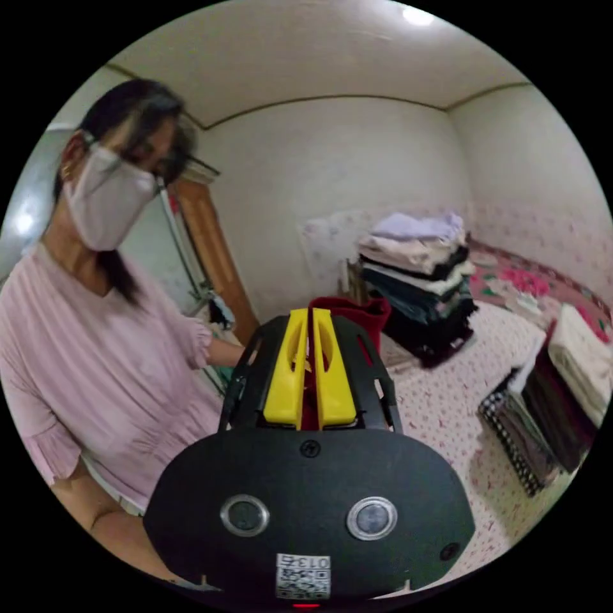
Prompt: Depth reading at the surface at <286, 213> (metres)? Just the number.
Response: 1.66

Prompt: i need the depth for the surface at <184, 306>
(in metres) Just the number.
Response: 0.97

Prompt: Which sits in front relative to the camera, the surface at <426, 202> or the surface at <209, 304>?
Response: surface at <209, 304>

